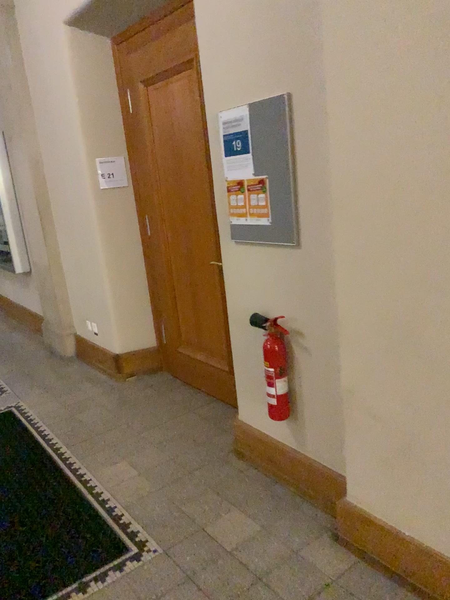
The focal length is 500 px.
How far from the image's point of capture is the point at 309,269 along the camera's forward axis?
207 centimetres

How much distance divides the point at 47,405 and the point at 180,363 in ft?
3.38

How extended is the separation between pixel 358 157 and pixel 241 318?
114 centimetres

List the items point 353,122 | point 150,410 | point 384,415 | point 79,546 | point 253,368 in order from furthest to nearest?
point 150,410, point 253,368, point 79,546, point 384,415, point 353,122

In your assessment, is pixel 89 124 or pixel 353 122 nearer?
pixel 353 122

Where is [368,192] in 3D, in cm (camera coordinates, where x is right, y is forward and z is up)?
(46, 160, 33)

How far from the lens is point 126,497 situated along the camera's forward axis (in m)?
2.50

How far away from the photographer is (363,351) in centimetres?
180

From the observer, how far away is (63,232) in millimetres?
4418

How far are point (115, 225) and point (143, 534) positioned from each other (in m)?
2.31

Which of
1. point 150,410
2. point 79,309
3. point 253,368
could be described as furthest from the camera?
point 79,309

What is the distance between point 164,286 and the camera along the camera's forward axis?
3.83 m

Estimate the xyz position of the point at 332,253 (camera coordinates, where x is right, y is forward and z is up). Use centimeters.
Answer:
(40, 183, 15)

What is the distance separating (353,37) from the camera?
152 cm

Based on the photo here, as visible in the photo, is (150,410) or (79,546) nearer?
(79,546)

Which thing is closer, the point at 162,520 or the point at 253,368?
the point at 162,520

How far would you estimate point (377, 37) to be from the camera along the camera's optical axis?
1.46m

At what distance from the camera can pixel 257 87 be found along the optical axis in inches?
80.7

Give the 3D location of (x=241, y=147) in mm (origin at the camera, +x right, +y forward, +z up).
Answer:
(78, 2213, 649)

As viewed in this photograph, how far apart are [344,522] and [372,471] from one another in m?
0.31

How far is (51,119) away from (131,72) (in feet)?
3.07

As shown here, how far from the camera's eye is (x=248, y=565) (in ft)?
6.57

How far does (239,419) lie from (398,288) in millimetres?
1400
